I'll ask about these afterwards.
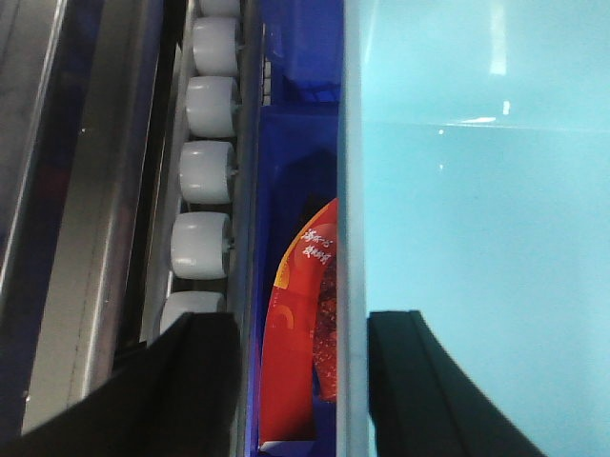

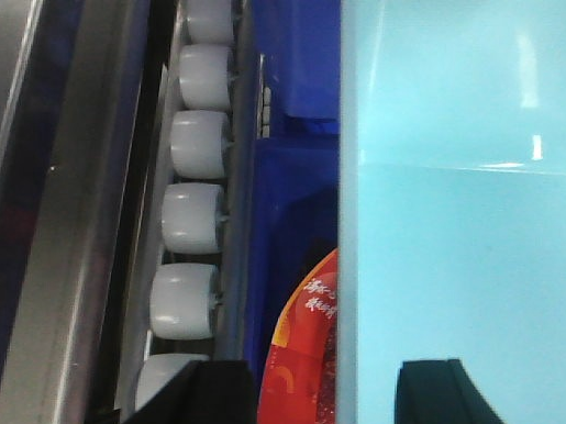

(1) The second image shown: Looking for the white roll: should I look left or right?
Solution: left
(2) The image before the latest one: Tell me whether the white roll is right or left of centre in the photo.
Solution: left
